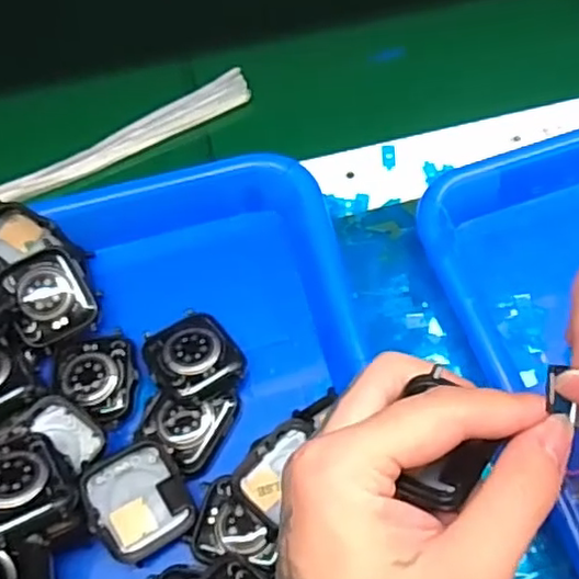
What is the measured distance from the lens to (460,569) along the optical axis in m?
0.185

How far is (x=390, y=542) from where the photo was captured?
18.8cm

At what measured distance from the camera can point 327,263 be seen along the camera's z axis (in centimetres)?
32.9

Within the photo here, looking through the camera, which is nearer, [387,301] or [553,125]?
[387,301]

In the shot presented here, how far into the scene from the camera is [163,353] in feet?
1.064

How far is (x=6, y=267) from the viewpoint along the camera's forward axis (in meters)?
0.348

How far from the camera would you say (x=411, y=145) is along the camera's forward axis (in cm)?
38.8

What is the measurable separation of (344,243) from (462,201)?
0.065 m

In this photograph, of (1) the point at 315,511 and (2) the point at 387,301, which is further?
(2) the point at 387,301

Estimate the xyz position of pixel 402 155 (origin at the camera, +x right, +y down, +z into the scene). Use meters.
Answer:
(0.066, -0.076, 0.383)

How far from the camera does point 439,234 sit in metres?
0.330

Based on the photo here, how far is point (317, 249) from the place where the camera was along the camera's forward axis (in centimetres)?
33.5

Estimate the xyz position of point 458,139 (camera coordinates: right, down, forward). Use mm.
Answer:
(100, -87, 389)

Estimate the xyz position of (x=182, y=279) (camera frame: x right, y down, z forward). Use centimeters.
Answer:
(-5.2, -0.6, 36.7)

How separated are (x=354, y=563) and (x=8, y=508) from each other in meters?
0.156

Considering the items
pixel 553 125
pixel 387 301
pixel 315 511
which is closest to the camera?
pixel 315 511

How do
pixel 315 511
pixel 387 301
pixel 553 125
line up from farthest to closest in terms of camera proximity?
pixel 553 125
pixel 387 301
pixel 315 511

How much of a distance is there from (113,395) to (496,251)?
201 mm

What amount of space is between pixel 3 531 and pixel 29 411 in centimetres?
5.4

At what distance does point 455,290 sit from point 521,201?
0.075 meters

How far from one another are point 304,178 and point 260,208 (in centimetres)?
3.4

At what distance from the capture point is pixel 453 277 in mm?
318
